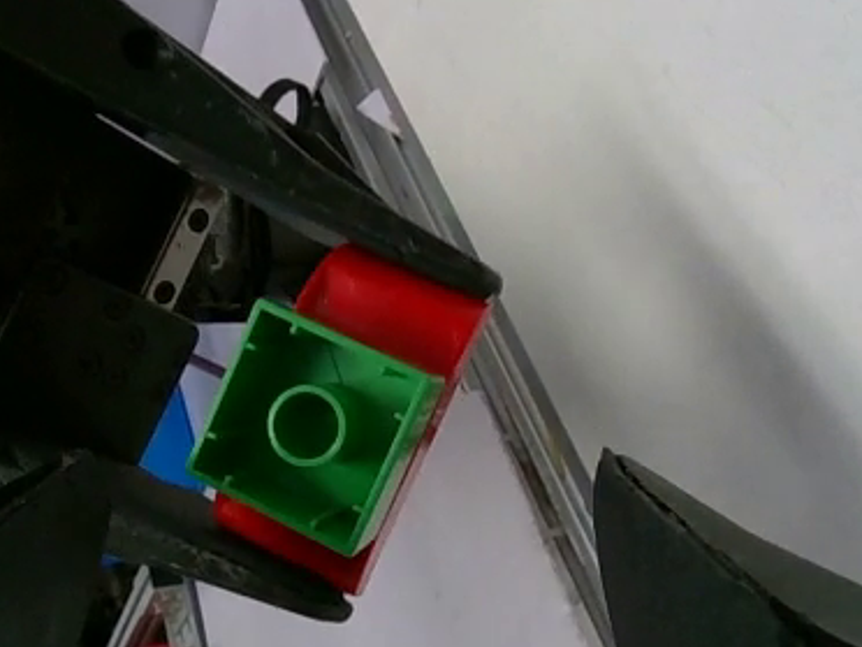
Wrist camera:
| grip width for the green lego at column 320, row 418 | 3.3 centimetres |
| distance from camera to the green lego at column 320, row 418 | 15.4 centimetres |
